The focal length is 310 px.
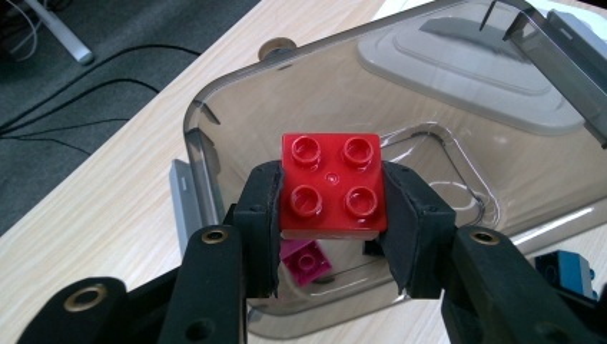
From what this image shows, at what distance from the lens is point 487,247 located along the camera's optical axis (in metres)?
0.065

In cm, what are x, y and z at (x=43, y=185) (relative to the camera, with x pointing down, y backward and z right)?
(4.8, -111.1, -93.6)

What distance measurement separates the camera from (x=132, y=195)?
32.9cm

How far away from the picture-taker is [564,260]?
22.4cm

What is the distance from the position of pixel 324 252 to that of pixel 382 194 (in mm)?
190

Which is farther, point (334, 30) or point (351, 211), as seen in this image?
point (334, 30)

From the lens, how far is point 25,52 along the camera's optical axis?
1425mm

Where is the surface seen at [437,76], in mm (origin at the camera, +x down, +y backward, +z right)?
(-99, -322, 140)

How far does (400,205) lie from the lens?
8.5 cm

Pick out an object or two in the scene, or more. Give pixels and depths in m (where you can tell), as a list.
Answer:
- clear smoky bin [215,144]
- magenta brick [307,261]: 0.256 m
- red four-stud brick [331,184]: 0.101 m

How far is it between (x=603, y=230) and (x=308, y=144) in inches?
11.66

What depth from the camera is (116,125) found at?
118.6 cm

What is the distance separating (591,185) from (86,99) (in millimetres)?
1538

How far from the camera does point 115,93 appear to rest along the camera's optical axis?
4.110 feet

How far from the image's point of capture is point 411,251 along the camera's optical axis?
0.076m

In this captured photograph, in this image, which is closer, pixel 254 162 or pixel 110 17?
pixel 254 162

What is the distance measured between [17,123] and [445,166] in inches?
63.48
